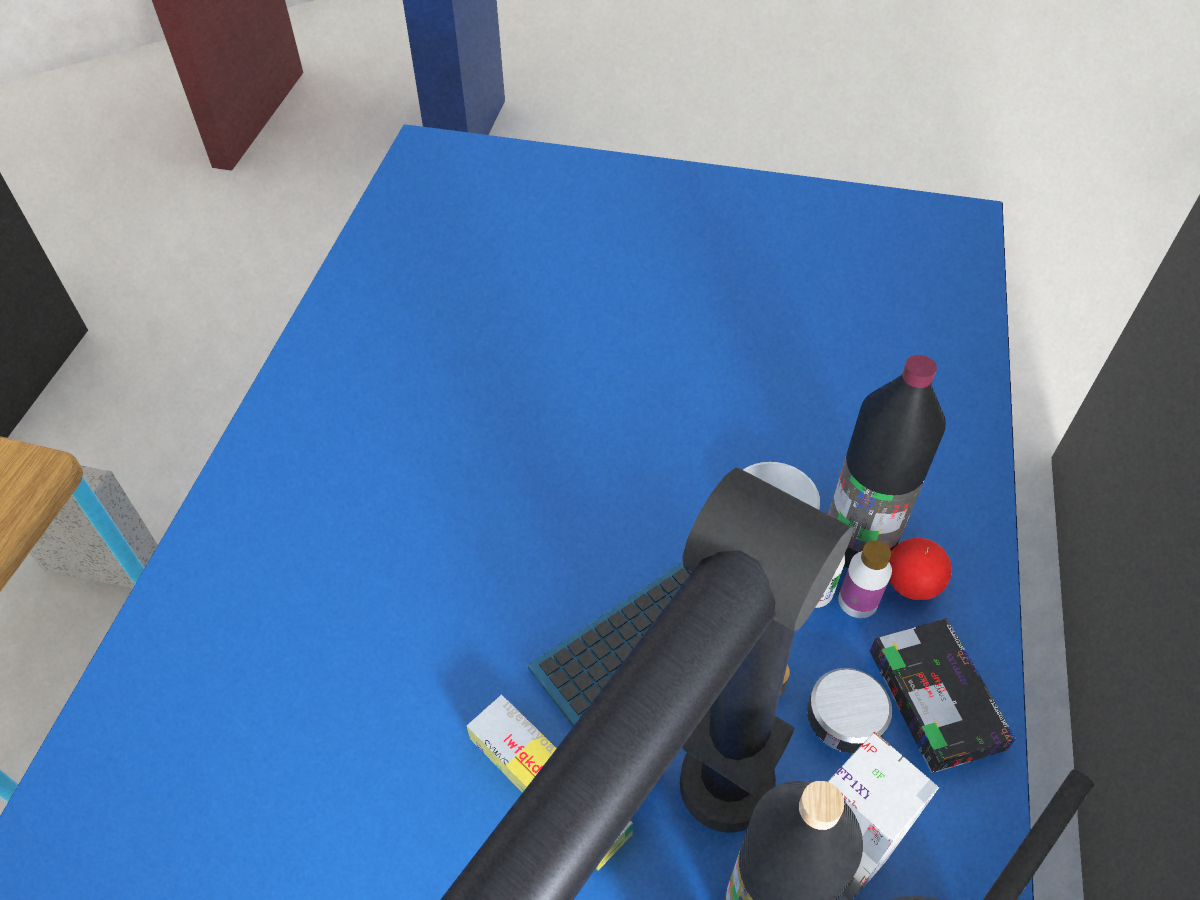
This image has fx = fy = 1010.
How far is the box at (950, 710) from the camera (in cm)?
104.5
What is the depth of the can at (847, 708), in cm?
110.9
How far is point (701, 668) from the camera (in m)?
0.565
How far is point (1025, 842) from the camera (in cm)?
91.0
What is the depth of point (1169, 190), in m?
2.646
